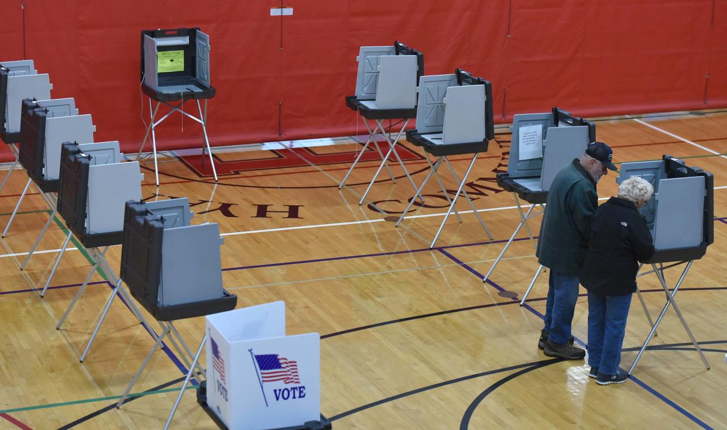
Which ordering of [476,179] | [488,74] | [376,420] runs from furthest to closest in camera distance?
[488,74] > [476,179] > [376,420]

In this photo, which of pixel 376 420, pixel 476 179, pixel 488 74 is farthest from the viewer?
pixel 488 74

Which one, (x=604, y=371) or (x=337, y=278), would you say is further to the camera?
(x=337, y=278)

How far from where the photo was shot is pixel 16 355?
12.4 meters

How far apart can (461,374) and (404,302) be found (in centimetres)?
214

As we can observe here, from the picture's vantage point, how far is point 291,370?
8596mm

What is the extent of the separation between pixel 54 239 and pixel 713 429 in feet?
23.1

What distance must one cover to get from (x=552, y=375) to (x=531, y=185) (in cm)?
269

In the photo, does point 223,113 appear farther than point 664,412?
Yes

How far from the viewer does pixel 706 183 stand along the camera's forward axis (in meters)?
12.4

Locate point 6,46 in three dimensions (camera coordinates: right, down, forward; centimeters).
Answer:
(-362, -171, 1990)

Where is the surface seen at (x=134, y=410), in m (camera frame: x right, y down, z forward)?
(-1.31, 1.12, 11.27)

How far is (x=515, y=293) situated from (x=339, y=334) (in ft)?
6.72

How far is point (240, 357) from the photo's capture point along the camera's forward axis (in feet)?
27.7

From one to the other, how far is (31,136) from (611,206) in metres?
4.83

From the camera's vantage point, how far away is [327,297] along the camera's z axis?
1455 centimetres

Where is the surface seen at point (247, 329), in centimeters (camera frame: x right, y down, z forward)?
(-55, 54, 929)

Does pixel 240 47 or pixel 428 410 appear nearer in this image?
pixel 428 410

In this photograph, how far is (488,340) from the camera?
13307 mm

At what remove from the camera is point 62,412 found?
36.6ft

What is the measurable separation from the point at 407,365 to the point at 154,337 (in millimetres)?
1621

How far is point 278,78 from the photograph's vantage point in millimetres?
22364

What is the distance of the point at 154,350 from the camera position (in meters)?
11.1
